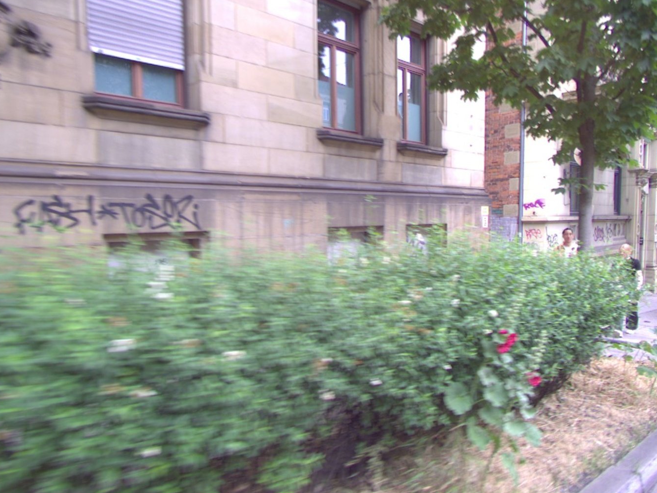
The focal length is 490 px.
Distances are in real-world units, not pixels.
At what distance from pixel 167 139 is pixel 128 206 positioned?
32.1 inches

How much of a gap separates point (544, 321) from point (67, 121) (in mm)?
8799

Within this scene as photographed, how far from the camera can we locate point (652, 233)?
690 inches

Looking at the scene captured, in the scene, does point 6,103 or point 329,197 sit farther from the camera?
point 329,197

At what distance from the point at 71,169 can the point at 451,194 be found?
612 cm

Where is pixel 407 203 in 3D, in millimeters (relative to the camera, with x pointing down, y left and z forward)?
(-628, -1196, 7606)

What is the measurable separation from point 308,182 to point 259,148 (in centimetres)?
79

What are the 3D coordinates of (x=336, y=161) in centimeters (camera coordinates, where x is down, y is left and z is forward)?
(-110, -9, 662)

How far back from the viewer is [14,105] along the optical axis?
154 inches

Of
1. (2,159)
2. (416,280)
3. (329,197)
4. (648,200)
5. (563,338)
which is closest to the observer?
(416,280)

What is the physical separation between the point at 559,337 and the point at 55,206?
7425mm

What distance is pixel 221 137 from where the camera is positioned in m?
5.36

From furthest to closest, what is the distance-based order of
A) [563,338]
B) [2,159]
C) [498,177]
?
[498,177] → [563,338] → [2,159]

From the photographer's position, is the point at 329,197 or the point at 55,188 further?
the point at 329,197

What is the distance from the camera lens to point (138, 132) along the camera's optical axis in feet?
15.4

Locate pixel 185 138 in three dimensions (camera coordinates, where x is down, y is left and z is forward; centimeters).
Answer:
(-109, 151, 504)

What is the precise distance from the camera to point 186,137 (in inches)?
198

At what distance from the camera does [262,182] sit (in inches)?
223

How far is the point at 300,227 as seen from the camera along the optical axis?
608 centimetres

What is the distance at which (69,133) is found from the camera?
420 cm

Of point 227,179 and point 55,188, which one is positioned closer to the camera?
point 55,188

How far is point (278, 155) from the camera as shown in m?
5.93

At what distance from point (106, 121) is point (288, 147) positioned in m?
2.23
